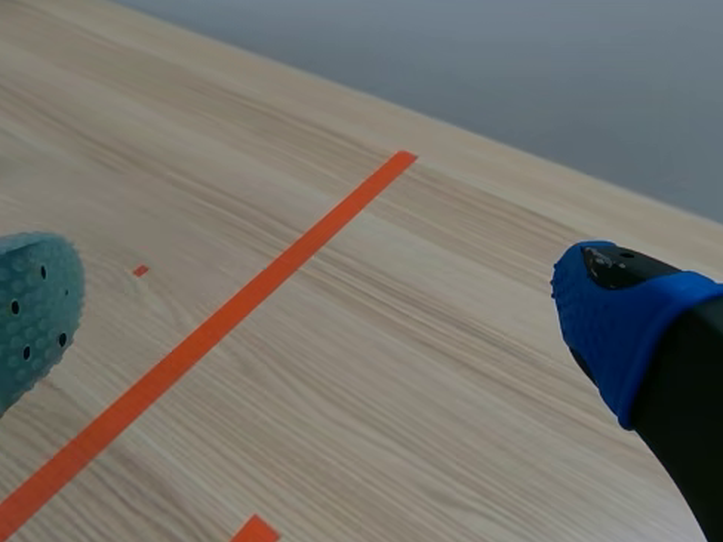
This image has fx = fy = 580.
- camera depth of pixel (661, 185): 47.1 inches
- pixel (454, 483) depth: 12.8 inches
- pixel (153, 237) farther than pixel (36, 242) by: 14.0 inches
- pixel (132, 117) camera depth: 22.2 inches
